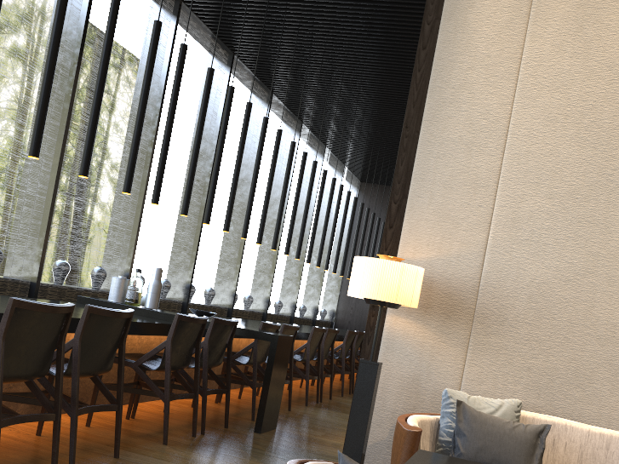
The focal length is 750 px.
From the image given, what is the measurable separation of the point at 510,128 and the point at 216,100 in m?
5.98

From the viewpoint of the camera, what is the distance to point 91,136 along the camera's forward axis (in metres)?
4.99

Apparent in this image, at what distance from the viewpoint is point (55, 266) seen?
702cm

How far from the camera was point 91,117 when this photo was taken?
500 centimetres

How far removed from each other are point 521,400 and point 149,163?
17.2 feet

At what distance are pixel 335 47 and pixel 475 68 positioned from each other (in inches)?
182

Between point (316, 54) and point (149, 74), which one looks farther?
point (316, 54)

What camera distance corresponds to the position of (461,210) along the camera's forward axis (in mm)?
4192

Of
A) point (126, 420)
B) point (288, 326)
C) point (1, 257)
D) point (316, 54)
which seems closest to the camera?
point (126, 420)

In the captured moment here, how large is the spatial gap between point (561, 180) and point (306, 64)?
19.3 feet

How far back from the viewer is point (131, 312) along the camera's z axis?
4079 mm

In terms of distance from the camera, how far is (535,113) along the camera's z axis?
13.6ft

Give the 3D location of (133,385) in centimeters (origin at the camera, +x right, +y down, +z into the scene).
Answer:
(-120, 104, 507)

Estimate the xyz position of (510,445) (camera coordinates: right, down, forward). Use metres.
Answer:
(0.94, 1.00, 3.44)

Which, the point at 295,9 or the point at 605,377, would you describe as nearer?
the point at 605,377

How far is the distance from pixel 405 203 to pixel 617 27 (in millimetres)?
1436

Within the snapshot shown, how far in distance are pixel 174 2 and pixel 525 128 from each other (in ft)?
17.0

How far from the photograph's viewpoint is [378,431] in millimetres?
4136

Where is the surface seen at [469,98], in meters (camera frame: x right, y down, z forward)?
(0.89, -0.74, 4.27)

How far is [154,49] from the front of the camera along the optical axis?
5.59 metres

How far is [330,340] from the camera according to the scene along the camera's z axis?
8.46m

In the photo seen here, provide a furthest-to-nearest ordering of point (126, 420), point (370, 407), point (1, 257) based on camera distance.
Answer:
point (1, 257) > point (126, 420) > point (370, 407)
